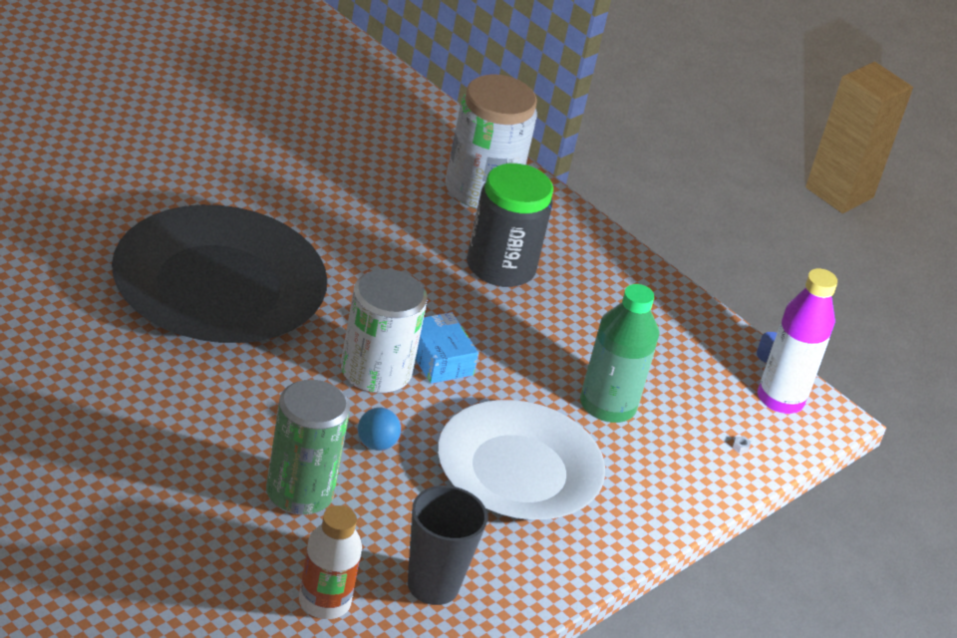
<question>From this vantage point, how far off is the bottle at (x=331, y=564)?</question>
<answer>Approx. 200 centimeters.</answer>
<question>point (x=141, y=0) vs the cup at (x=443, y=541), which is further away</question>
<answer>Point (x=141, y=0).</answer>
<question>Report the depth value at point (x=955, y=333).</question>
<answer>Approx. 402 centimeters.</answer>
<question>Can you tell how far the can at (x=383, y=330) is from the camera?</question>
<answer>Approx. 223 centimeters.</answer>
